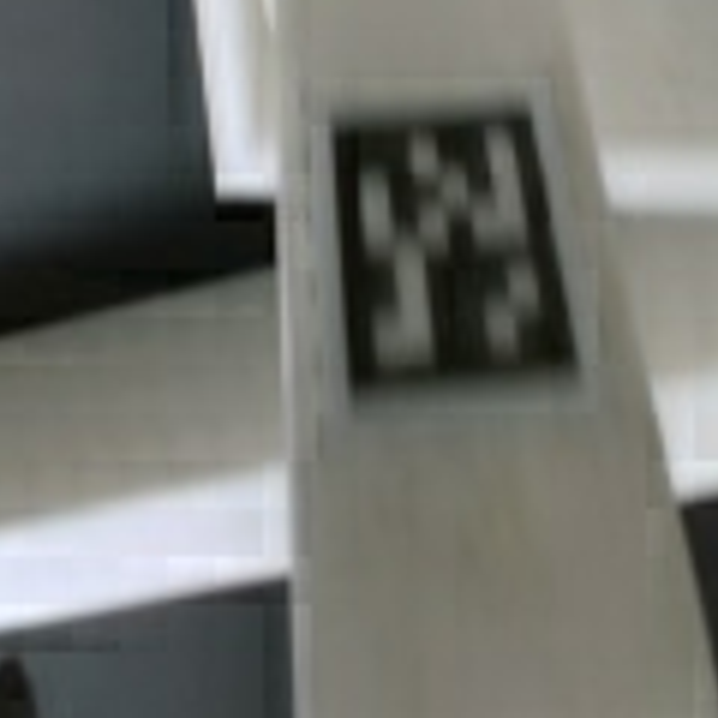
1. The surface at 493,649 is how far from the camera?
7.2 centimetres.
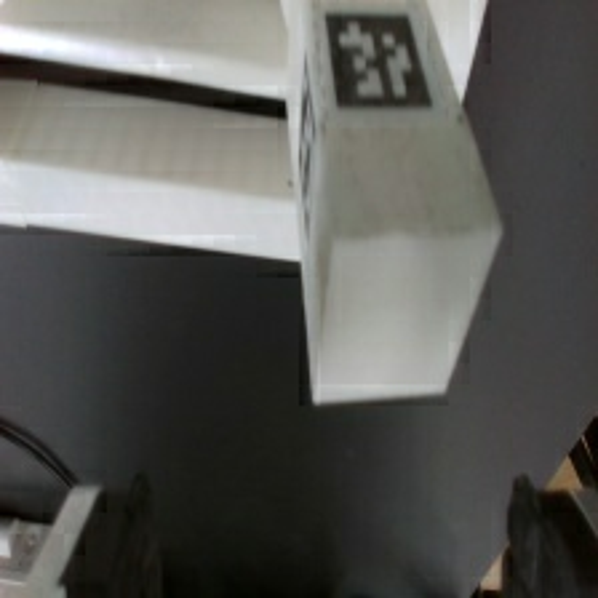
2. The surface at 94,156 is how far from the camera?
17.1 centimetres.
